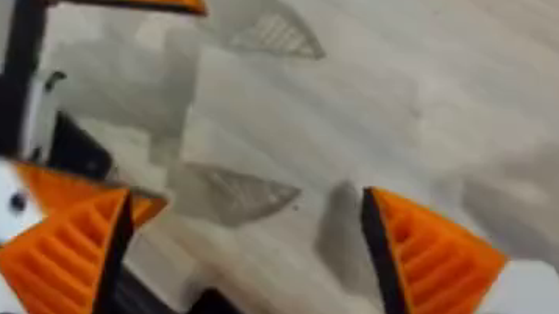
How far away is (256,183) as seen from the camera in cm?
42.8

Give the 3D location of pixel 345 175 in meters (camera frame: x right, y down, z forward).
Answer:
(0.046, 0.013, 0.405)

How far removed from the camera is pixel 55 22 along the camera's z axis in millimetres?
483

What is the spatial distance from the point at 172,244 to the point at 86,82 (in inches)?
6.16

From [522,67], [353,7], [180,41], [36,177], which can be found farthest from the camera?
[180,41]

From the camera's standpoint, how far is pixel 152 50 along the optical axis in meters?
0.453

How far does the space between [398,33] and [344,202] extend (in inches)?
4.72

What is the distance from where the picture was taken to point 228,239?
0.438 m

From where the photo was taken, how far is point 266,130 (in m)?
0.423

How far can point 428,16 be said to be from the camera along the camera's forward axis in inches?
15.01

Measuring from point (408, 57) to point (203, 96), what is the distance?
154 mm

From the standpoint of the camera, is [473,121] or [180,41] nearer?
[473,121]

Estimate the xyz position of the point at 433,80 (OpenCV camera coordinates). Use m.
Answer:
(0.099, -0.050, 0.382)

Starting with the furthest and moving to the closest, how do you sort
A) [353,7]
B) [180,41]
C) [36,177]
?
[180,41]
[353,7]
[36,177]

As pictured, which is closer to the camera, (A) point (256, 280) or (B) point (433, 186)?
(B) point (433, 186)

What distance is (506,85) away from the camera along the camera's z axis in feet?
1.207

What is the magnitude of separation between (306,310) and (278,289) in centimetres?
2.5

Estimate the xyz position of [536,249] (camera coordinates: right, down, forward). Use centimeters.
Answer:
(15.8, 5.7, 36.6)

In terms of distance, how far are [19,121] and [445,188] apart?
0.865ft

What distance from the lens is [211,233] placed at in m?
0.443

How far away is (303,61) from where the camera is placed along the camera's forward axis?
41.1cm
